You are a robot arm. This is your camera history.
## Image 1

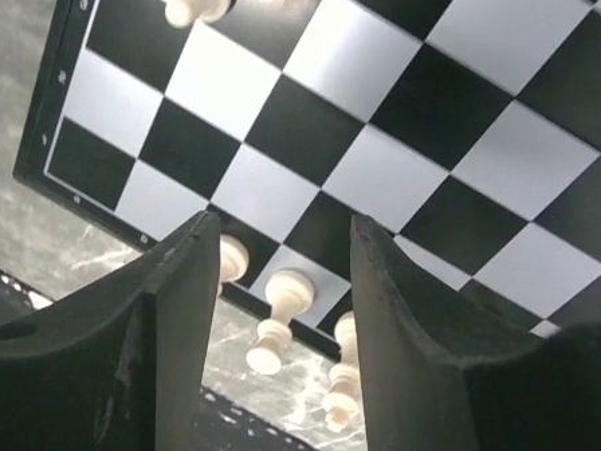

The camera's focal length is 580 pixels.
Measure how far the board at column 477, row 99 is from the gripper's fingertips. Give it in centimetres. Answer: 7.1
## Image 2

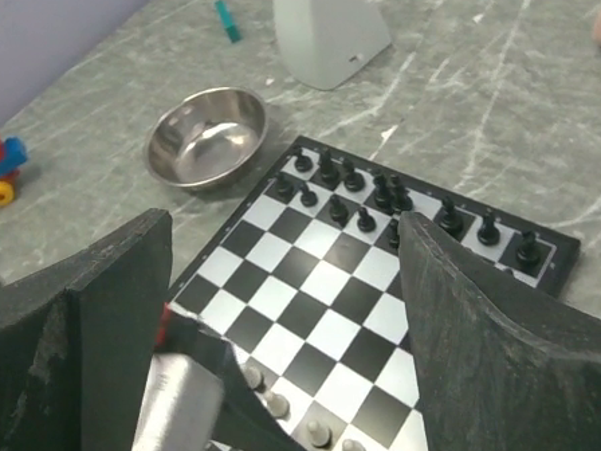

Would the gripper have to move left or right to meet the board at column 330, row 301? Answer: right
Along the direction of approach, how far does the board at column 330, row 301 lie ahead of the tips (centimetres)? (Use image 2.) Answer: 12.5
